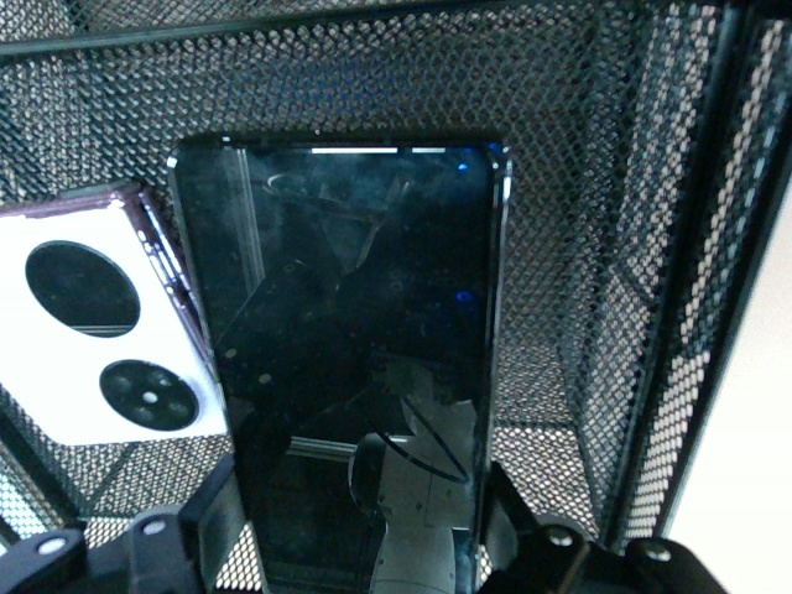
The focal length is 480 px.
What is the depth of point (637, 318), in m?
0.15
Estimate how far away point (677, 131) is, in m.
0.12
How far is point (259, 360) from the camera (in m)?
0.13
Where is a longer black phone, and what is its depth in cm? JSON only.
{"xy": [344, 256], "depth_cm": 10.9}
